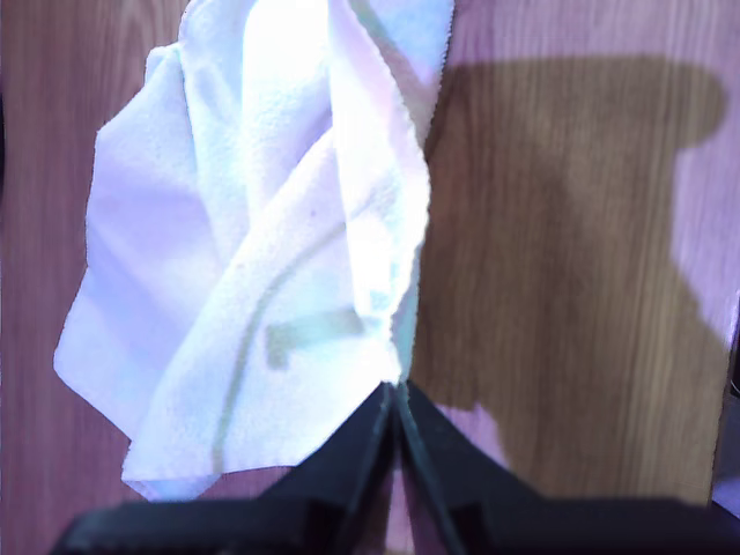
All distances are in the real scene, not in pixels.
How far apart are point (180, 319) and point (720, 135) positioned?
8.97 inches

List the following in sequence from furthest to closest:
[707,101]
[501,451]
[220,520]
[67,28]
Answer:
[67,28]
[501,451]
[707,101]
[220,520]

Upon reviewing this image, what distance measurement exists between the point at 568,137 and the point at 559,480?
0.121m

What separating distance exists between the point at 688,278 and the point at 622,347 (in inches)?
1.17

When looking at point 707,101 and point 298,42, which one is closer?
point 707,101

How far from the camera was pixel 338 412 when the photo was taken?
21.1cm

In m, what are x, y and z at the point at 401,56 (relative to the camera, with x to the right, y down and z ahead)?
(0.009, -0.083, 0.192)

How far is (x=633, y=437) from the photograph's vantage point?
0.578 ft

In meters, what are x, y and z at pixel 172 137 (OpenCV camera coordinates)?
(-0.089, -0.064, 0.228)

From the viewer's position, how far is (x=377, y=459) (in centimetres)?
9.9

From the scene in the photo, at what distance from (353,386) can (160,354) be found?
0.393ft

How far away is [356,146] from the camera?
19.9 cm

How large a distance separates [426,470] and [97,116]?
0.295 metres

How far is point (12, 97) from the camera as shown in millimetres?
339

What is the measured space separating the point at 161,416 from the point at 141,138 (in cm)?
11.8

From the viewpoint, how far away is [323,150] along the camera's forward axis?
0.201m

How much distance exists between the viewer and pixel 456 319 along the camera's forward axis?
0.203m

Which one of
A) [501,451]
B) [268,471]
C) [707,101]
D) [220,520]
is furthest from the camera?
[268,471]

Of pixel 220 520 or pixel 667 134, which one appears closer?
pixel 220 520

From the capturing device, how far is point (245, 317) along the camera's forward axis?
205 millimetres

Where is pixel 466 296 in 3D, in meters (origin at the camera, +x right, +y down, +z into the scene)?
(0.034, 0.005, 0.200)

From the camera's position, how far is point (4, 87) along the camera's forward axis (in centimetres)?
34.2
